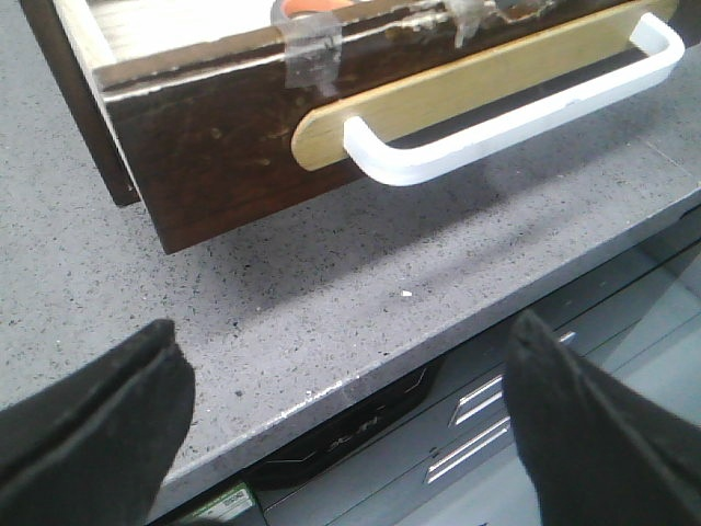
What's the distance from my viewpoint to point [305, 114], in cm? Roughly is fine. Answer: 19
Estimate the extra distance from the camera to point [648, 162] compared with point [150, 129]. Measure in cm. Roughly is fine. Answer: 24
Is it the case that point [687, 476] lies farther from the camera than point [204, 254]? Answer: No
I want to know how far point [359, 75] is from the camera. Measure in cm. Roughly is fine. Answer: 18
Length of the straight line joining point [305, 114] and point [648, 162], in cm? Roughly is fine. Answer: 32
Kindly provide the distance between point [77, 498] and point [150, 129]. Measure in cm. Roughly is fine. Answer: 12
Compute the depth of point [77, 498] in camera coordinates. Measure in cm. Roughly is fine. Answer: 7
